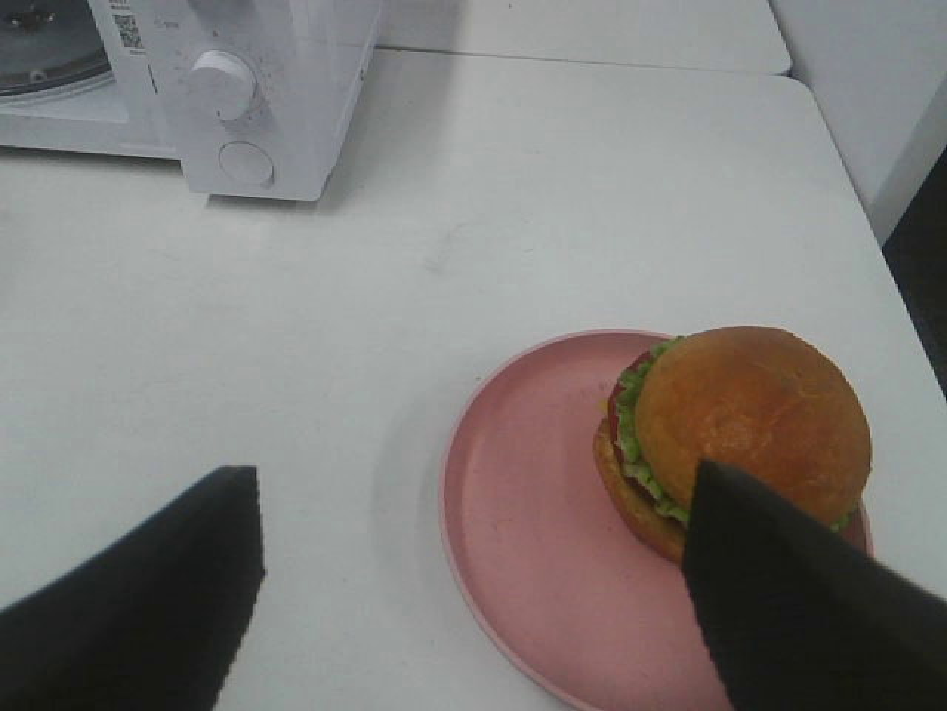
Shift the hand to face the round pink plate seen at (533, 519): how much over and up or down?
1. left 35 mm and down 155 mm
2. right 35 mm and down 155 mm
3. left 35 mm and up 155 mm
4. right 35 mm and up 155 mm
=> 2. right 35 mm and down 155 mm
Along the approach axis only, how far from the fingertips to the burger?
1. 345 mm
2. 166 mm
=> 2. 166 mm
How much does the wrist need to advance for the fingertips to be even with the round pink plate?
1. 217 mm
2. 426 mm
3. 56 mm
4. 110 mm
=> 1. 217 mm
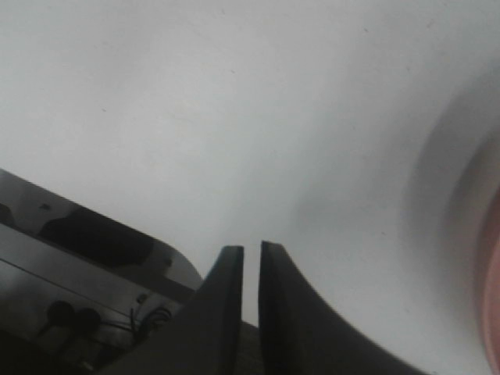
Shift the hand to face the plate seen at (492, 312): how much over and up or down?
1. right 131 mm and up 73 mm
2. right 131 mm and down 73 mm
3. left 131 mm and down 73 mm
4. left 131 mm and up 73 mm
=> 2. right 131 mm and down 73 mm
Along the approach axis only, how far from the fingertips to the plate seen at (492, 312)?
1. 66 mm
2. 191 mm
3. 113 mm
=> 1. 66 mm
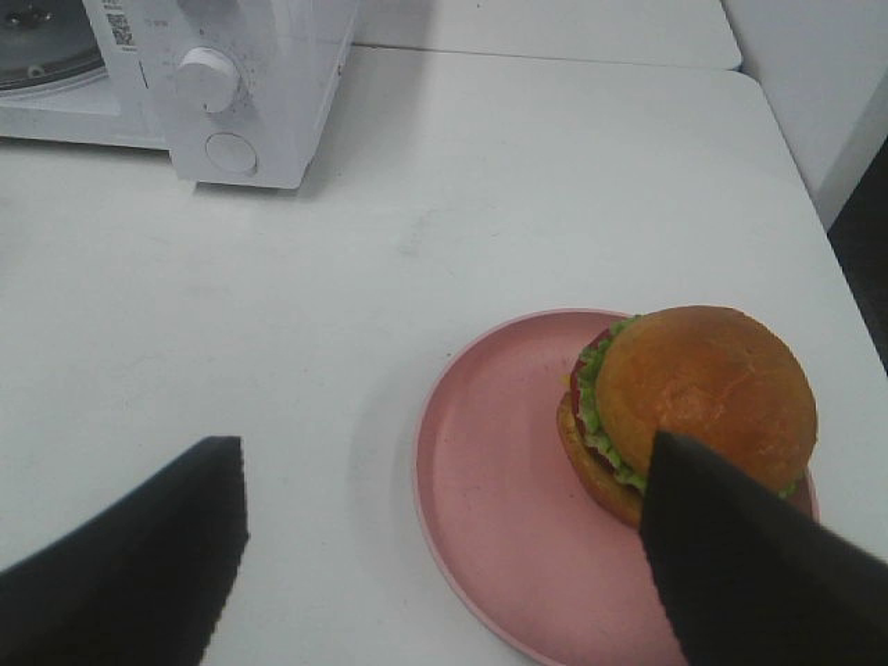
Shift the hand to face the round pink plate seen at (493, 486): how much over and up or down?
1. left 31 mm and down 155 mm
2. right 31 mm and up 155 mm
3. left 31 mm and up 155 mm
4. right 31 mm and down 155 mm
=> 4. right 31 mm and down 155 mm
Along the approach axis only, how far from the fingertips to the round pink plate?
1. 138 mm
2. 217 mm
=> 2. 217 mm
